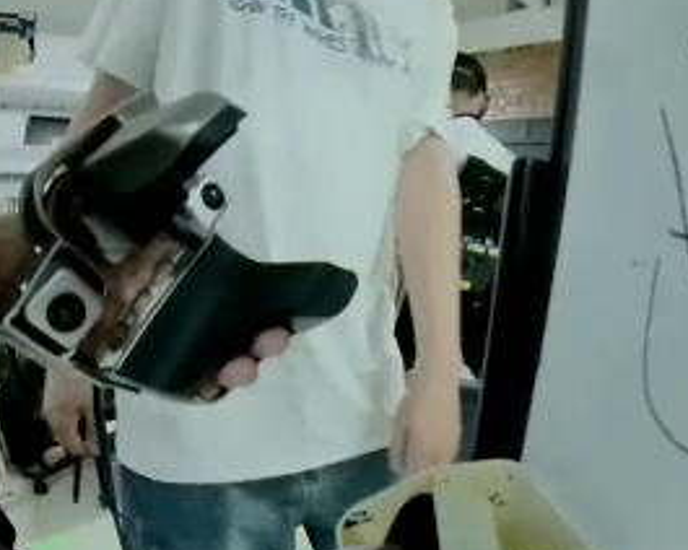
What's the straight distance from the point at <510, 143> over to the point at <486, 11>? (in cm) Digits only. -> 161.9
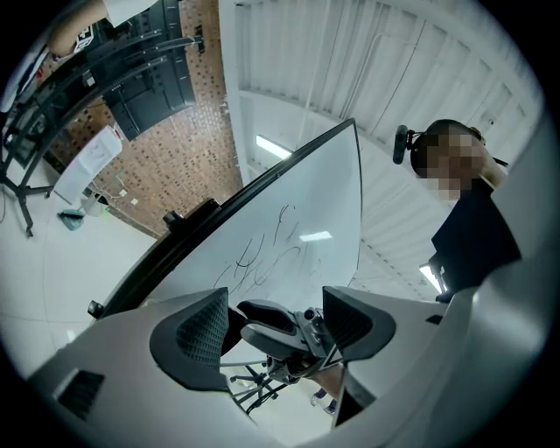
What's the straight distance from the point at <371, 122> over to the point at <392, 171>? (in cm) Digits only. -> 65.8
